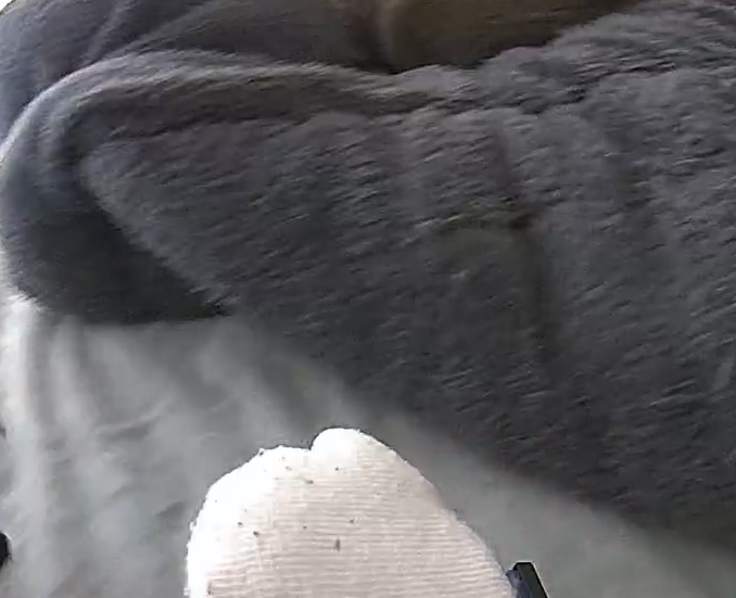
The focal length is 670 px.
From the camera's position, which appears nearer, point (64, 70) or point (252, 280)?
point (252, 280)

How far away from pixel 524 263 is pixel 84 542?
184 millimetres

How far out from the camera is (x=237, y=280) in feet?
0.77

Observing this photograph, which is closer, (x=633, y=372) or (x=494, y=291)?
(x=633, y=372)

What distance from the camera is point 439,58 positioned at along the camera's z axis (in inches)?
13.29

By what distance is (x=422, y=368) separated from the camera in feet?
0.72

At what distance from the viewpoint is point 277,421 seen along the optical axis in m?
0.26

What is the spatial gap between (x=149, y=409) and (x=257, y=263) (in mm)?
92

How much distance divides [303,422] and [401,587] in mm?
183

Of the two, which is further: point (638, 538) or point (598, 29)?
point (598, 29)

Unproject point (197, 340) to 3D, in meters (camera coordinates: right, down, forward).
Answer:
(-0.082, 0.018, 0.313)

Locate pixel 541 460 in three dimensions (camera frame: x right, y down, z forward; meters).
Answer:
(0.058, 0.053, 0.214)

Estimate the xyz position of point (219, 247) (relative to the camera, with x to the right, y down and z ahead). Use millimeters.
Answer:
(-52, -19, 234)

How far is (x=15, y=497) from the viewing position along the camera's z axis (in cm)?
23.4

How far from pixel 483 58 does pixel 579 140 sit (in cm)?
11.1

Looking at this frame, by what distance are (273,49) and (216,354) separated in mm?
164

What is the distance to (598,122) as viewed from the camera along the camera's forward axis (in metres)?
0.24

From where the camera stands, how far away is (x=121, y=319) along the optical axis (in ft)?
1.06

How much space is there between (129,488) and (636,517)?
0.613 feet

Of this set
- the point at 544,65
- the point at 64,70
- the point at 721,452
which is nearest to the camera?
the point at 721,452

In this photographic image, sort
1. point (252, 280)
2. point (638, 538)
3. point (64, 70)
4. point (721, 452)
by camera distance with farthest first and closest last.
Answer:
point (64, 70) > point (252, 280) > point (638, 538) > point (721, 452)

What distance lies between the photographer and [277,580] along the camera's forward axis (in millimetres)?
79

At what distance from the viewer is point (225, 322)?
0.32 m
